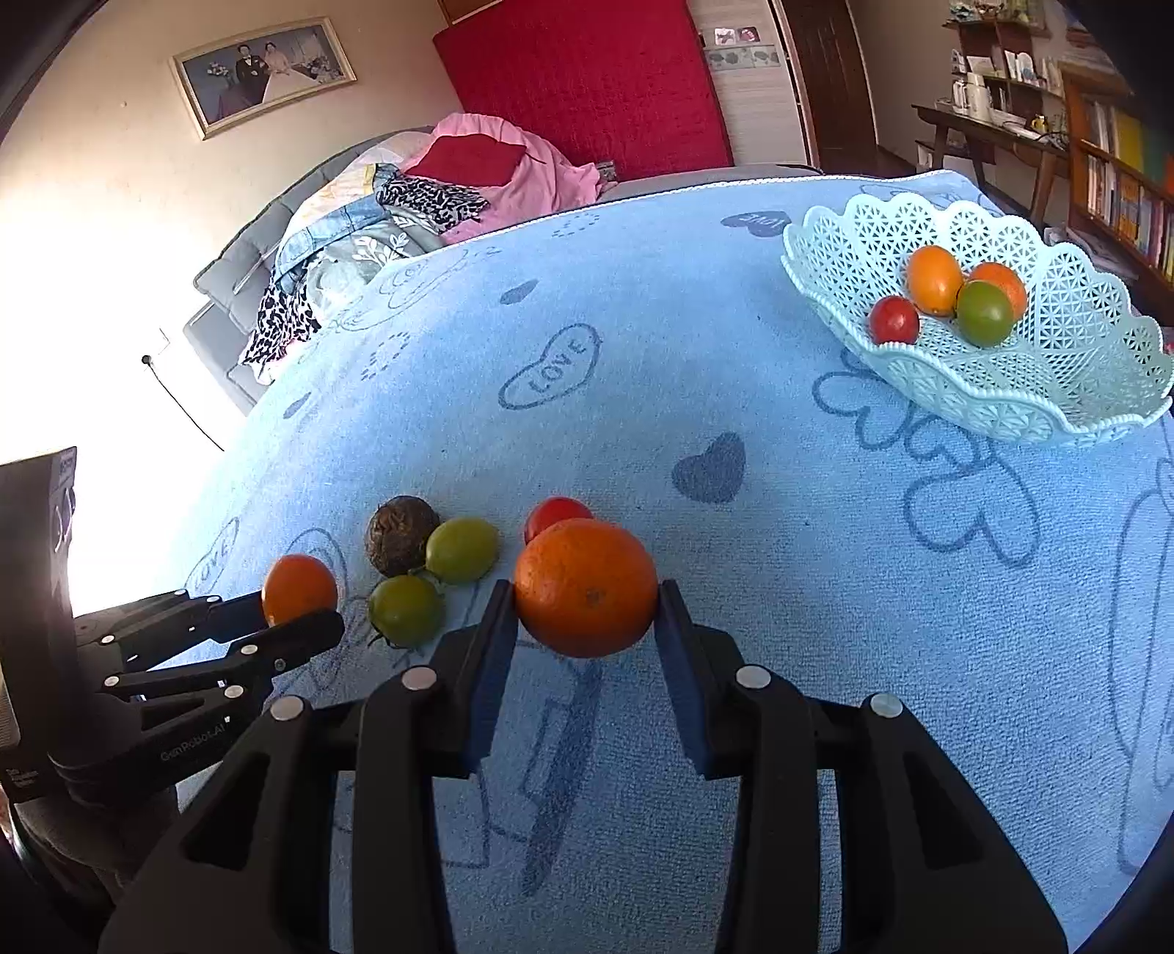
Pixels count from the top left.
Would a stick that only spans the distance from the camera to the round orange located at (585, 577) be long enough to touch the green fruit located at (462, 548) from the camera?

No

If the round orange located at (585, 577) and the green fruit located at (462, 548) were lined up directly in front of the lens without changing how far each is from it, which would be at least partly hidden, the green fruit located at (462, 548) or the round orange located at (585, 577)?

The green fruit

